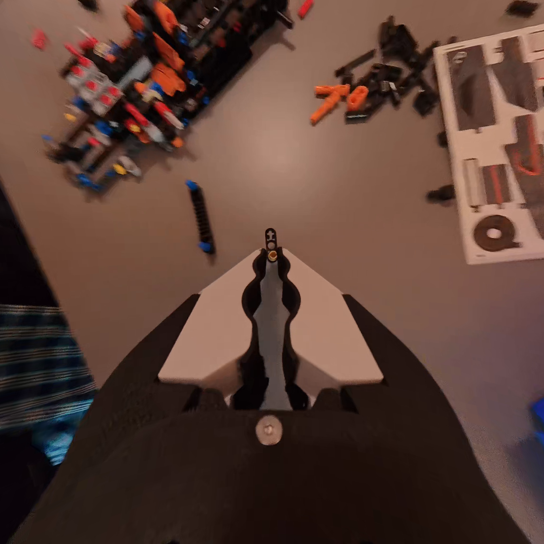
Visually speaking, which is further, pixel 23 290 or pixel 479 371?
pixel 23 290

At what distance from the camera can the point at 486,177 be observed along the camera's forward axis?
150 millimetres

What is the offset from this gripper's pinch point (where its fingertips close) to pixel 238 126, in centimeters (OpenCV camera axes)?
(-2.7, -10.0, 2.8)

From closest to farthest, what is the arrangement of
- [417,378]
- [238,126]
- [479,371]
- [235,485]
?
[235,485], [417,378], [479,371], [238,126]

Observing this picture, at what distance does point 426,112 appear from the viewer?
0.161 meters

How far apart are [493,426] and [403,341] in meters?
0.069

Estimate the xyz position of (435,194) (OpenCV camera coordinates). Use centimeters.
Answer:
(10.9, -5.1, 15.2)

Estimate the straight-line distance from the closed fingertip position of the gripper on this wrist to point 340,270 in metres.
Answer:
0.050

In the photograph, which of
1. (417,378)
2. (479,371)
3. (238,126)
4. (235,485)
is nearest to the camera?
(235,485)

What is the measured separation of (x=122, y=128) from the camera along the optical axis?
183 millimetres

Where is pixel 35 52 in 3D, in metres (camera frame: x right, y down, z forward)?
(-0.221, -0.205, 0.213)

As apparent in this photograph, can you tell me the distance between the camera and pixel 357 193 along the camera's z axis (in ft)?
0.536

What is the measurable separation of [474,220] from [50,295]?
0.335 metres

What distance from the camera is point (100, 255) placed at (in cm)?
18.8

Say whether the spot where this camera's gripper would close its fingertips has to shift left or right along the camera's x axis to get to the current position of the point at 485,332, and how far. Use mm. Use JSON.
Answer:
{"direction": "right", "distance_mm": 134}

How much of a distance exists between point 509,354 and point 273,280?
0.155 meters

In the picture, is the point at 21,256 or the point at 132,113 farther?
the point at 21,256

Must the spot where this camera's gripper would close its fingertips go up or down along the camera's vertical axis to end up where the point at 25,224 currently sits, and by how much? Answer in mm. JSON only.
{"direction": "up", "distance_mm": 27}

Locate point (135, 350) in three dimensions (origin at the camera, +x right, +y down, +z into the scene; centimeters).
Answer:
(-4.2, 2.4, 7.1)

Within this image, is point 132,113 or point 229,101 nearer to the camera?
point 132,113

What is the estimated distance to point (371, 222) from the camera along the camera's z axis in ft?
0.527

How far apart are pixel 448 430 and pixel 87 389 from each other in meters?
0.286

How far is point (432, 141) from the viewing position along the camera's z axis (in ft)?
0.523

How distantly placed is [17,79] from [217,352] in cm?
33.4

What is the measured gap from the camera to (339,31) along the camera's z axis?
0.576ft

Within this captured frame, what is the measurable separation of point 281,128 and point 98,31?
0.650 feet

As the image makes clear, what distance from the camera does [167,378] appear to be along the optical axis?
63 mm
